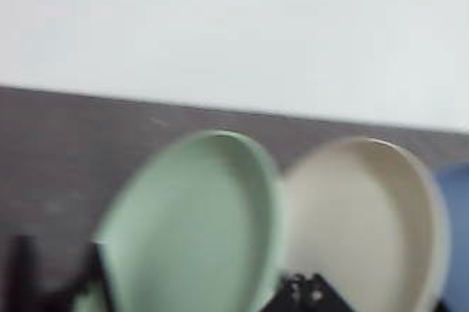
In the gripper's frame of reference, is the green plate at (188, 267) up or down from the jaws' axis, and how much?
15.9 cm down

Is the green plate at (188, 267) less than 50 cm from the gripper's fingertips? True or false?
true

